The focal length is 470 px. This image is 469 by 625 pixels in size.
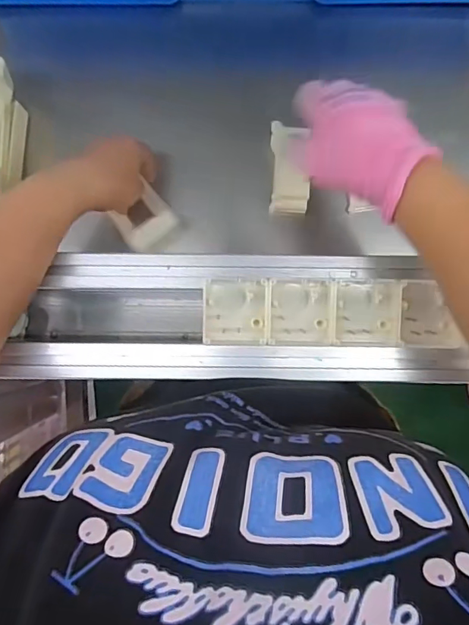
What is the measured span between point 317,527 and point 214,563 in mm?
48

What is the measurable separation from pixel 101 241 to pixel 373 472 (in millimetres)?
517

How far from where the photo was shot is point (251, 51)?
61.3 cm

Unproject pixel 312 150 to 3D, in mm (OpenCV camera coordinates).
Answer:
(59, -122, 356)

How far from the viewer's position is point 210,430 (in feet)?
0.85

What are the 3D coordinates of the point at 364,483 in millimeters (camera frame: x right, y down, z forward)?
(63, 82, 227)

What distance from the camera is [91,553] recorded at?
0.630 ft

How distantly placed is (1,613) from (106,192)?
0.989 feet

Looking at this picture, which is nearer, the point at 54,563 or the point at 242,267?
the point at 54,563

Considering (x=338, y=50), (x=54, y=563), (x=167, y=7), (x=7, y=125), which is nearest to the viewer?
(x=54, y=563)

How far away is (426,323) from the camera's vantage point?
0.38 metres

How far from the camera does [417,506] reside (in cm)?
21.5

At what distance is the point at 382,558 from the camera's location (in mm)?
197

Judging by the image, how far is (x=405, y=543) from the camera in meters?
0.20

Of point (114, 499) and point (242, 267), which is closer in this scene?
point (114, 499)

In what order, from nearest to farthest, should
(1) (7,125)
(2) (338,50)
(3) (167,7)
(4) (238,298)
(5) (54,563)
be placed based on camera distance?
1. (5) (54,563)
2. (4) (238,298)
3. (1) (7,125)
4. (3) (167,7)
5. (2) (338,50)

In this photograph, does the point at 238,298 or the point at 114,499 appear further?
the point at 238,298

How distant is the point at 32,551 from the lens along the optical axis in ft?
0.64

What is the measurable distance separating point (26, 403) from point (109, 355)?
270 millimetres

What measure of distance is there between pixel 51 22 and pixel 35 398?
45.2 centimetres

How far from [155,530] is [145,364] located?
19.5 centimetres

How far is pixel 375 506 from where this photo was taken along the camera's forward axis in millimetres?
216

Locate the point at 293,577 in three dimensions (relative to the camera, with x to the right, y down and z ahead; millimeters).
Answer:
(24, 109, 195)
